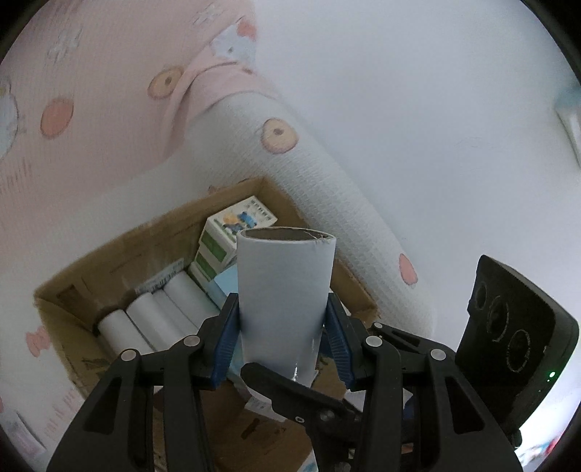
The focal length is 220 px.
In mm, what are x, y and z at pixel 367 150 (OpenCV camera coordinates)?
(123, -139, 314)

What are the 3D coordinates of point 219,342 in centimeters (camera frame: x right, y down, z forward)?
(-2.7, 4.0, 7.9)

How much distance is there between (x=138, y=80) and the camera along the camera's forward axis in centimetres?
24.2

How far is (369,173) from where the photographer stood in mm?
322

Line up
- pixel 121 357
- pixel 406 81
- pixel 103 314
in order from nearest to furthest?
1. pixel 121 357
2. pixel 103 314
3. pixel 406 81

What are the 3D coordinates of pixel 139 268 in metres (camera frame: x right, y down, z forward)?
(-0.153, 0.029, 0.193)

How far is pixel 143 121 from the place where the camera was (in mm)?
308

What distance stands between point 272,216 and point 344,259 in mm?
107

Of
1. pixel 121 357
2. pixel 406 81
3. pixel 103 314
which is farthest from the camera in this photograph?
pixel 406 81

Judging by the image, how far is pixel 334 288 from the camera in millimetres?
295

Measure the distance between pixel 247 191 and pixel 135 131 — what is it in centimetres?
27.4

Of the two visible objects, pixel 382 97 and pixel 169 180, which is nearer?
pixel 382 97

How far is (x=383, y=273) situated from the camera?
27.2cm

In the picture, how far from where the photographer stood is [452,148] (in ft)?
0.847

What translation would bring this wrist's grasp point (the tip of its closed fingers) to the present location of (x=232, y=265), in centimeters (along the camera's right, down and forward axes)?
(-6.3, -0.6, 11.5)

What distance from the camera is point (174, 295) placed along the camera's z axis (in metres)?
0.261

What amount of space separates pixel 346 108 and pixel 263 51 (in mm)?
199

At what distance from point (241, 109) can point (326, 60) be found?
0.572ft

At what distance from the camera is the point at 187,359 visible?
0.065 meters

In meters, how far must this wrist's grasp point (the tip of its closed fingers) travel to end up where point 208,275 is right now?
0.172

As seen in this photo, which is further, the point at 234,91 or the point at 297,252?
the point at 234,91

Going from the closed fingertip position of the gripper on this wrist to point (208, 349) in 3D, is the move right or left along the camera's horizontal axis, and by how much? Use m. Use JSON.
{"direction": "left", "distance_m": 0.030}

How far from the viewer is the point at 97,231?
27.0 centimetres

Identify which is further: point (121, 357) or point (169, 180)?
point (169, 180)

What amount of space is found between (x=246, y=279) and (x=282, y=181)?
0.198 m

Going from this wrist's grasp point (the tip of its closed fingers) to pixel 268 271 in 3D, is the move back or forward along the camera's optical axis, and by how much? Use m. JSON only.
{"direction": "back", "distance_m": 0.034}

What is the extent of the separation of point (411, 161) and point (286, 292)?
0.314m
